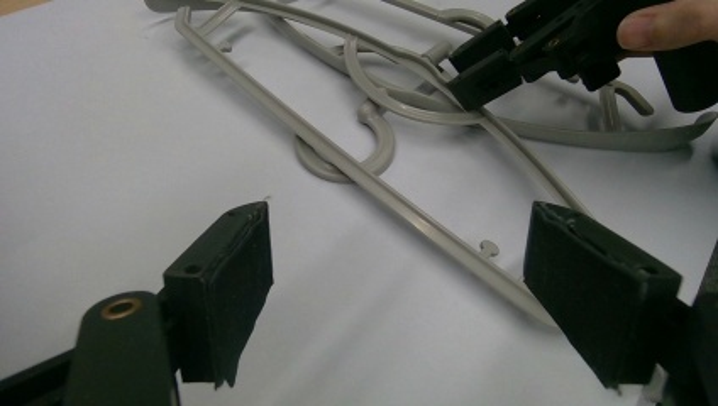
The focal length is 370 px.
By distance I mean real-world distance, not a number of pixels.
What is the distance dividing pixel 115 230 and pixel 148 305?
163 mm

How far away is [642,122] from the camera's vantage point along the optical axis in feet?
0.897

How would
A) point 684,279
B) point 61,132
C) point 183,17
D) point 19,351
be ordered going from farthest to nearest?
point 183,17
point 61,132
point 684,279
point 19,351

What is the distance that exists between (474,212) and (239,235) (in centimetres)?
17.0

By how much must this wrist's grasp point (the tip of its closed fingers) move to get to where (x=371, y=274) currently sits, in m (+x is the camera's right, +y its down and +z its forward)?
(-0.003, 0.030, 0.078)

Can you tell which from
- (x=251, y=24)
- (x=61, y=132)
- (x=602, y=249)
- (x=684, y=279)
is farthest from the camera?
(x=251, y=24)

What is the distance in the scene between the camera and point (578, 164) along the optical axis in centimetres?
24.5

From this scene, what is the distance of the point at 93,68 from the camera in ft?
0.879

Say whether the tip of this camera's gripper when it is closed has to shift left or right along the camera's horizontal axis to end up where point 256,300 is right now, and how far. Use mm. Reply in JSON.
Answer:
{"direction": "left", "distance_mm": 33}

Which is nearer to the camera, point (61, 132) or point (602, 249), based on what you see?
point (602, 249)

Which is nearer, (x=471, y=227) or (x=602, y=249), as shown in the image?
(x=602, y=249)

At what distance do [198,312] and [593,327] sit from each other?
79 millimetres

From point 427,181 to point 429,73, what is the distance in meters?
0.085

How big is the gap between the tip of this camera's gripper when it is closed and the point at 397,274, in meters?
0.085

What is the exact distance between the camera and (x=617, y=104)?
0.282m

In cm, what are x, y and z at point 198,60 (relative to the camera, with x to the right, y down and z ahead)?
(-12.4, -11.0, 28.1)

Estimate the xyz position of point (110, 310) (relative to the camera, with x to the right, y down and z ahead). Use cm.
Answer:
(-4.2, 1.8, 6.2)

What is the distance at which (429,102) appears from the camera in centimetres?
25.8

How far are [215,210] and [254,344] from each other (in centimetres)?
7.9

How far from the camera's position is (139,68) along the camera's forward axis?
0.272m

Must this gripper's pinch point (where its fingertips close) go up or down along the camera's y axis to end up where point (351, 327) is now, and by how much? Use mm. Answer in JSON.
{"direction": "down", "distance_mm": 52}

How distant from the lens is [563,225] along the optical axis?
88 millimetres

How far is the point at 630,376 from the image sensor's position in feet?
0.233

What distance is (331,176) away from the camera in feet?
0.731

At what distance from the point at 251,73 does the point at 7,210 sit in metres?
0.169

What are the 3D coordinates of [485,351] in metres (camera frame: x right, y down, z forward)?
(0.059, 0.070, 0.173)
